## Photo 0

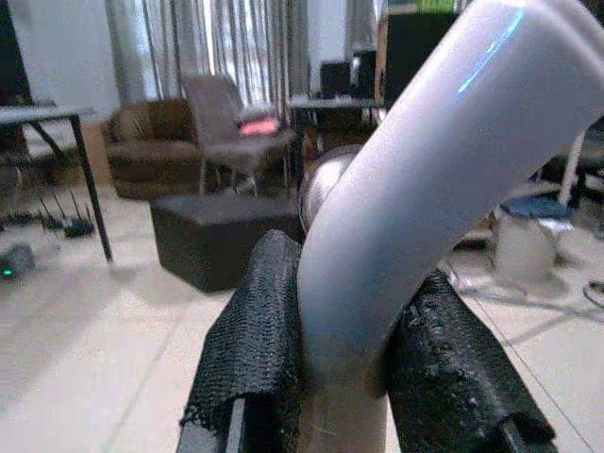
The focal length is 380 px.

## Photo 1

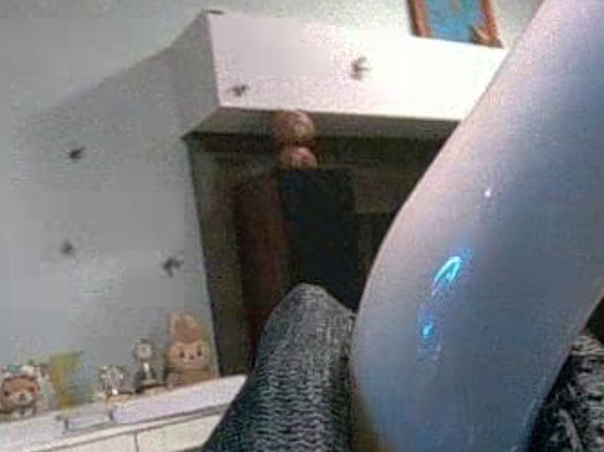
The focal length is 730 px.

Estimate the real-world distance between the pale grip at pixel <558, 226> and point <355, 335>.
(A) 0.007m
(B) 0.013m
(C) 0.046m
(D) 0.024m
D
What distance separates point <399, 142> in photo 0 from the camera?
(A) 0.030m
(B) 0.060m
B
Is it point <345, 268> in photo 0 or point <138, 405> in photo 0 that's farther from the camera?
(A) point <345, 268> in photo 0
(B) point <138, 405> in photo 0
B
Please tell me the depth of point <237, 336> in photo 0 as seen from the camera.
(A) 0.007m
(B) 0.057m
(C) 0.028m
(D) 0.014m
B
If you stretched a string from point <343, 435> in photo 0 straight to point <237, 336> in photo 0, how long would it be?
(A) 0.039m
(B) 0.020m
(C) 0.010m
A
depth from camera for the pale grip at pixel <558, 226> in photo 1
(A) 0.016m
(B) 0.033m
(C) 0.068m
C
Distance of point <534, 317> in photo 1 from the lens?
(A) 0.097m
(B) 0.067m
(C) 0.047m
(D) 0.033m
B
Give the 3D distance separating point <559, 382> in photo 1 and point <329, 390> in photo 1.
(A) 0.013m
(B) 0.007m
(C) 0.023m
C
